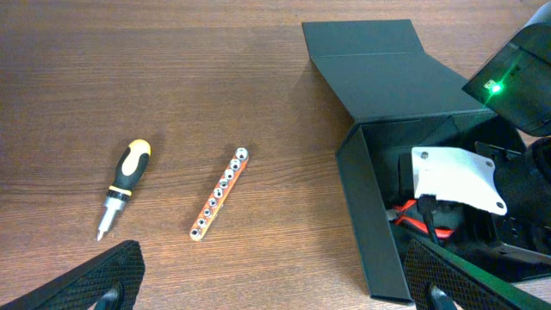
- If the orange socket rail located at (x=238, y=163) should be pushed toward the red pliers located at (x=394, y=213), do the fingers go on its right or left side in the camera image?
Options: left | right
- left
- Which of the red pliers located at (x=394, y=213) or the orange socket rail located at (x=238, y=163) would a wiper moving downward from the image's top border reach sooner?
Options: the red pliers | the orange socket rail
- the orange socket rail
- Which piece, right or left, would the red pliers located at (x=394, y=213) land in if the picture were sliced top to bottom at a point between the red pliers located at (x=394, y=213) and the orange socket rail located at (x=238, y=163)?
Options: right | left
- right
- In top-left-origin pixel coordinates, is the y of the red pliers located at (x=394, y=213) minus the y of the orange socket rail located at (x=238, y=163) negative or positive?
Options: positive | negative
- positive
